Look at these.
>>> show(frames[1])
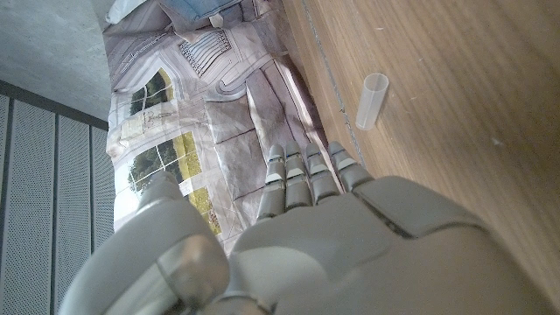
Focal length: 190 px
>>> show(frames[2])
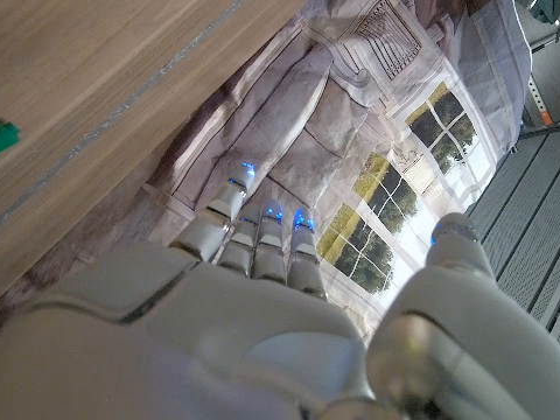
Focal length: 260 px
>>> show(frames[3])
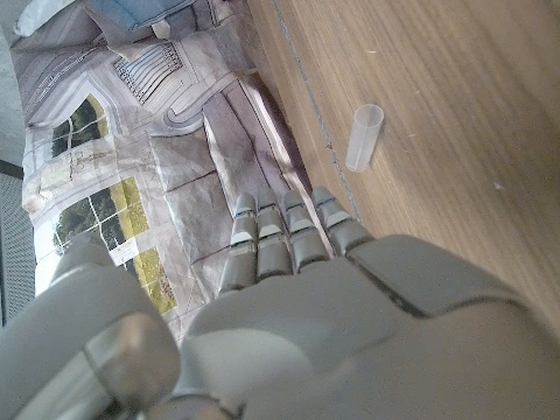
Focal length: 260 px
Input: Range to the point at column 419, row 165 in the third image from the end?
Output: 17.2cm.
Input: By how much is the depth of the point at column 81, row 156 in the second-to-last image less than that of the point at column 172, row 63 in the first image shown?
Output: 40.5cm.
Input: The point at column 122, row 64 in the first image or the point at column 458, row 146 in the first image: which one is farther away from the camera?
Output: The point at column 122, row 64 in the first image.
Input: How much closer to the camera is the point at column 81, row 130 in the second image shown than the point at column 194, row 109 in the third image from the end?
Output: 39.1cm.
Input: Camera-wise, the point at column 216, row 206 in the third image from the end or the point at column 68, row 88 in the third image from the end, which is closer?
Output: The point at column 216, row 206 in the third image from the end.
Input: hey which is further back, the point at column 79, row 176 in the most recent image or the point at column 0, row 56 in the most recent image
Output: The point at column 0, row 56 in the most recent image.
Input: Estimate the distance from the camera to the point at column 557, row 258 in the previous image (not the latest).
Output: 123.5cm.
